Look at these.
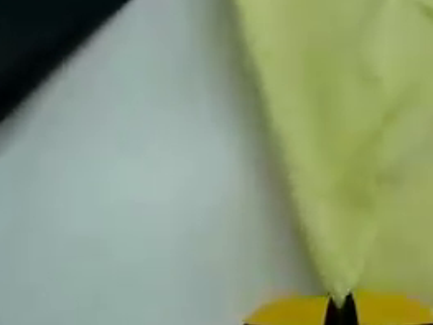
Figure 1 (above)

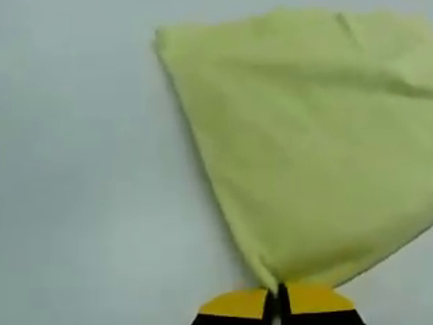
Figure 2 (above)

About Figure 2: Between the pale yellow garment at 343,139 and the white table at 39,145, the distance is 193 mm.
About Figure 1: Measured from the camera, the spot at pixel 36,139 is 151 mm away.
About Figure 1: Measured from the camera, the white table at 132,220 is 142 mm away.
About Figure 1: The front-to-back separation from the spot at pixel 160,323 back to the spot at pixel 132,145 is 22 mm.
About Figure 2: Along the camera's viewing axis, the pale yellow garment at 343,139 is 158 mm out.
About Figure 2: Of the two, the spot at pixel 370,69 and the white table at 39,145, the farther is the spot at pixel 370,69.
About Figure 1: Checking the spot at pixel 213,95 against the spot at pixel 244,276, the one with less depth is the spot at pixel 244,276.
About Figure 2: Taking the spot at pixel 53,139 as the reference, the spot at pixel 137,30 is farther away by 59 mm.
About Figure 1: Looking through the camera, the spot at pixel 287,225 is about 142 mm away.
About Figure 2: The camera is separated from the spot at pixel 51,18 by 243 mm.
